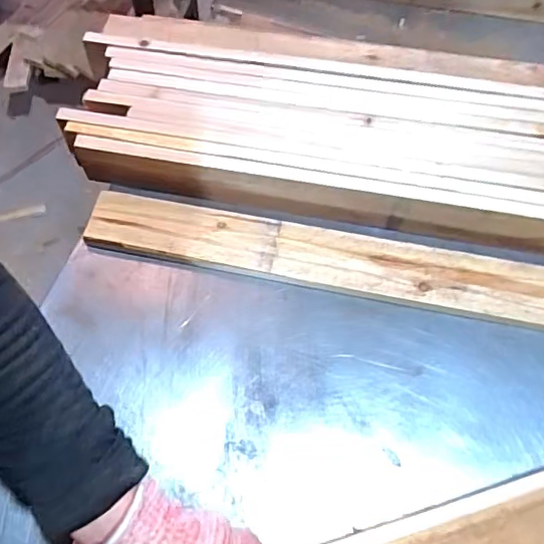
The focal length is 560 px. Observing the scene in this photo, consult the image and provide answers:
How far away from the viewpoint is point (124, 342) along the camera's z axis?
51.5cm

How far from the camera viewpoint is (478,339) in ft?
1.738

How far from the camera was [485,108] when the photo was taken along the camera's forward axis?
0.565 meters

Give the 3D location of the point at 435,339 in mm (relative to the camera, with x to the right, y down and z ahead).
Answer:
(146, 61, 526)

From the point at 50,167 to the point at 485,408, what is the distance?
1.297 metres

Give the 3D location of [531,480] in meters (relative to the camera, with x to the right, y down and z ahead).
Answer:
(0.175, 0.142, 0.404)

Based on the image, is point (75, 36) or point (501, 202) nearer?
point (501, 202)

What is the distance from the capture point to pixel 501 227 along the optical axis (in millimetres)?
536

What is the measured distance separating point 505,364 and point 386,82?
0.294 metres

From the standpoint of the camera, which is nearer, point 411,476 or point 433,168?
point 411,476

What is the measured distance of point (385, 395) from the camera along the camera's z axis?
1.645 ft

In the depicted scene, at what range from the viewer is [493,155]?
0.542 meters

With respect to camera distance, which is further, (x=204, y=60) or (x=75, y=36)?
(x=75, y=36)

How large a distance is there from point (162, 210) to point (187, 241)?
0.049m

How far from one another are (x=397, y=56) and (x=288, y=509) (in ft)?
1.562

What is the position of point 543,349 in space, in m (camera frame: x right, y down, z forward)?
(0.241, 0.069, 0.530)

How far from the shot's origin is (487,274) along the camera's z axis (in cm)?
53.6

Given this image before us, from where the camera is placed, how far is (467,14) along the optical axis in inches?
27.65

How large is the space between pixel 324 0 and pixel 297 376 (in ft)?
1.614

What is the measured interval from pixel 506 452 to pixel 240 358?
0.233 meters

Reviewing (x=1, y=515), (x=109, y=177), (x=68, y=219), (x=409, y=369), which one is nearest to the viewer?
(x=1, y=515)

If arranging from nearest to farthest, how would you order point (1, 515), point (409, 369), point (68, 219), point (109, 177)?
1. point (1, 515)
2. point (409, 369)
3. point (109, 177)
4. point (68, 219)

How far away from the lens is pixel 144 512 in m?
0.318
